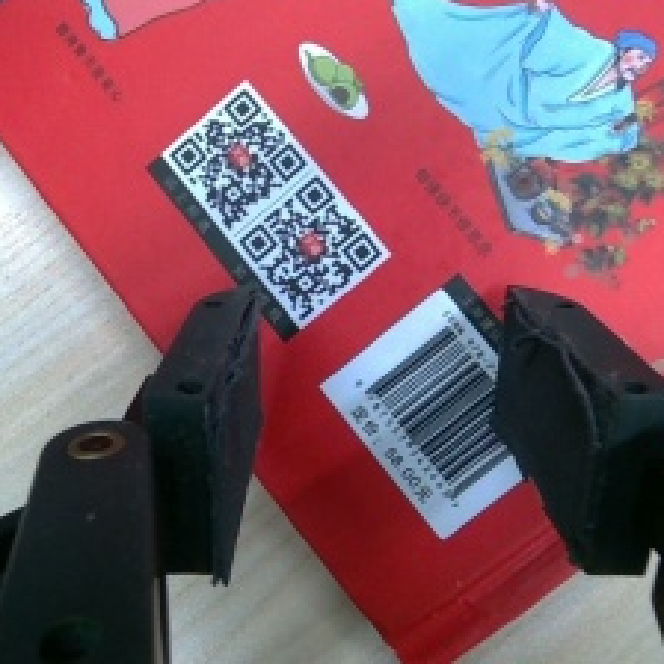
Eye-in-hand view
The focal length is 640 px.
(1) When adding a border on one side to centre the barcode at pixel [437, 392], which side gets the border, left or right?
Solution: right
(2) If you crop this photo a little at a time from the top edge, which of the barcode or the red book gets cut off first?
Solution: the red book
